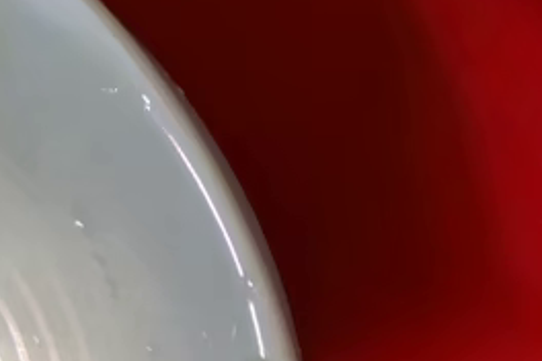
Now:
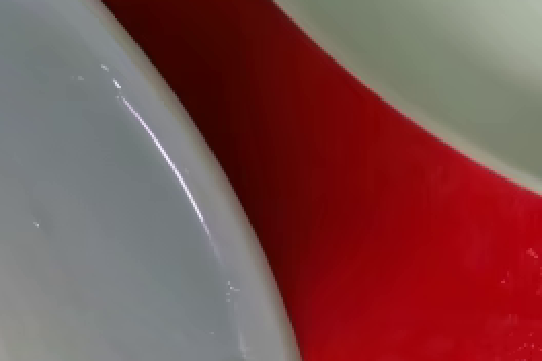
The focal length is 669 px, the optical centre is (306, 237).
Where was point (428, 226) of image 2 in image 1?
out of view
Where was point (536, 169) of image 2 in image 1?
out of view
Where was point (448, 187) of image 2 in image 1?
out of view
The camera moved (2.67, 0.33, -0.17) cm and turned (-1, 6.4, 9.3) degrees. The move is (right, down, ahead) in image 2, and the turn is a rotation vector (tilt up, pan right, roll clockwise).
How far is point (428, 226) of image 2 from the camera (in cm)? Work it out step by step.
In image 1: out of view, so can't triangulate
Depth ~ 9.9 cm
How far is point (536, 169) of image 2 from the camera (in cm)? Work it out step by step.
In image 1: out of view, so can't triangulate
Depth ~ 7.5 cm
